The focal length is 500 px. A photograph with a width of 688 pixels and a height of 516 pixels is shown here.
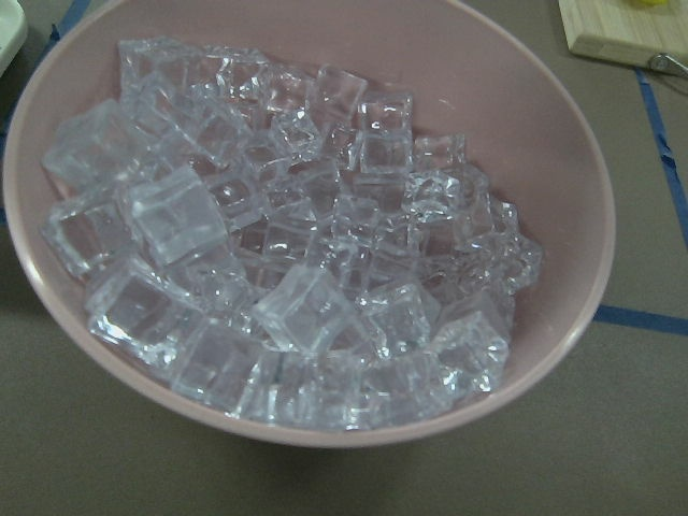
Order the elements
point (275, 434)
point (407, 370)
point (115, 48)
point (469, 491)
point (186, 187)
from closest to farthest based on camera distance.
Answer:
point (275, 434), point (407, 370), point (186, 187), point (115, 48), point (469, 491)

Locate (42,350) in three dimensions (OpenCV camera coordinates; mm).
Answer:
(-129, 39, 214)

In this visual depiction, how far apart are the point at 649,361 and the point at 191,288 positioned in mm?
233

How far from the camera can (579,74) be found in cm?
36.5

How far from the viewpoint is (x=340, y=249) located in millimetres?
197

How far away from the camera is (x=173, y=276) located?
6.27 inches

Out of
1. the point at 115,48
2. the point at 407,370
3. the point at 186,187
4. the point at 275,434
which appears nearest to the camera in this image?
the point at 275,434

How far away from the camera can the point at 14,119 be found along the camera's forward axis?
154 millimetres

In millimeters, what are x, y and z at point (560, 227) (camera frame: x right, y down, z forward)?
(86, -13, 198)

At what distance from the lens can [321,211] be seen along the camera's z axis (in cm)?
21.0

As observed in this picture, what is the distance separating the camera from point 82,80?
0.179 meters

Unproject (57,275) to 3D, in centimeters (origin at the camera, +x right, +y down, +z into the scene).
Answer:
(-8.0, 0.4, 13.9)

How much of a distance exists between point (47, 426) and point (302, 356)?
4.87 inches

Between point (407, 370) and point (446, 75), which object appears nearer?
point (407, 370)

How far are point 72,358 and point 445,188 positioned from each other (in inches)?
6.97

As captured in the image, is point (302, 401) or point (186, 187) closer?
point (302, 401)

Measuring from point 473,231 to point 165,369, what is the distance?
0.445 ft

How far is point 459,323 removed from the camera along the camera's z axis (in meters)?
0.166

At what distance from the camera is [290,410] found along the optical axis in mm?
134

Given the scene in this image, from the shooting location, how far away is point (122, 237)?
161 mm

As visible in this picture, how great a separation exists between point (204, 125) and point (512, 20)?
0.958 ft

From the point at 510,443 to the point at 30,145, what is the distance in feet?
0.726

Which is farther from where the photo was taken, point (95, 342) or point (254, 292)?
point (254, 292)
